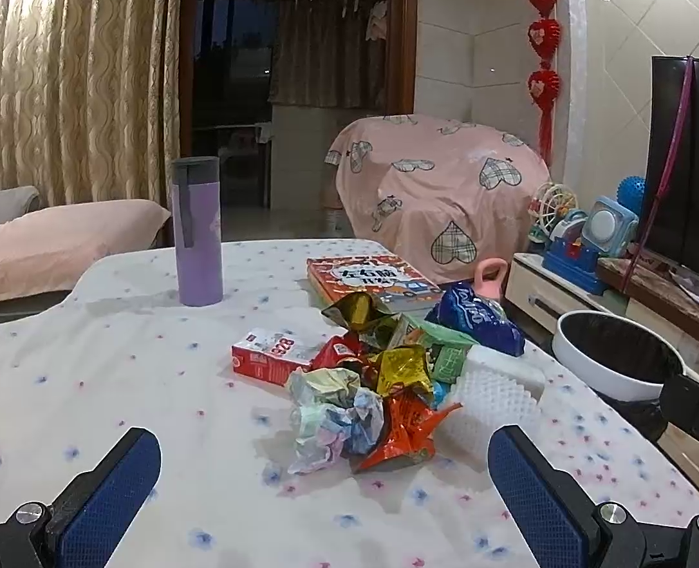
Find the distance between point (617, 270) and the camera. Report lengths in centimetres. 103.4 cm
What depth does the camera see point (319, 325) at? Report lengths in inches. 18.9 in
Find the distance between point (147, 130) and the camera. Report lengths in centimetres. 195.8 cm
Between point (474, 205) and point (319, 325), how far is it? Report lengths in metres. 1.326 m
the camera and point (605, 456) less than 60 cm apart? yep
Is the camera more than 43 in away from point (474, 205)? yep
